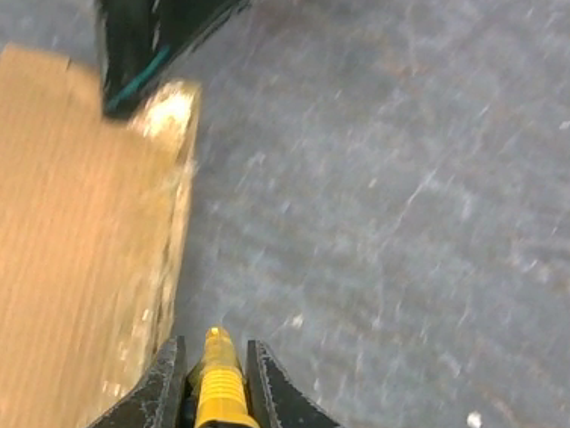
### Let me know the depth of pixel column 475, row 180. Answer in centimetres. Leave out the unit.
36.1

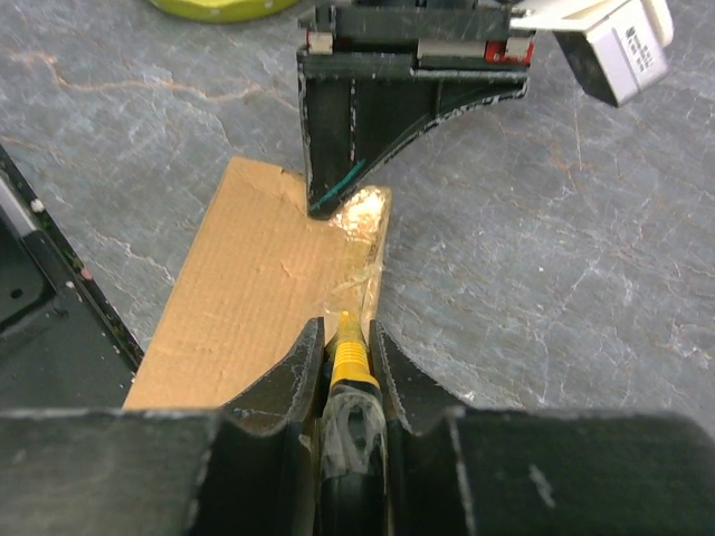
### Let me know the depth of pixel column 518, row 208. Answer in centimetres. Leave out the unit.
29.9

